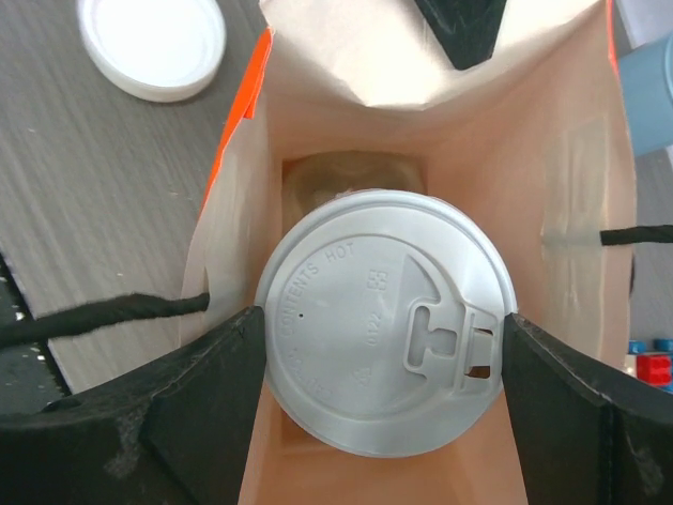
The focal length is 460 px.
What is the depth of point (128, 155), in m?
0.346
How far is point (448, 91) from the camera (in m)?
0.157
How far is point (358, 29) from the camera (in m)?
0.143
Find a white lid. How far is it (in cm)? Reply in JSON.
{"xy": [386, 293], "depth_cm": 14.3}
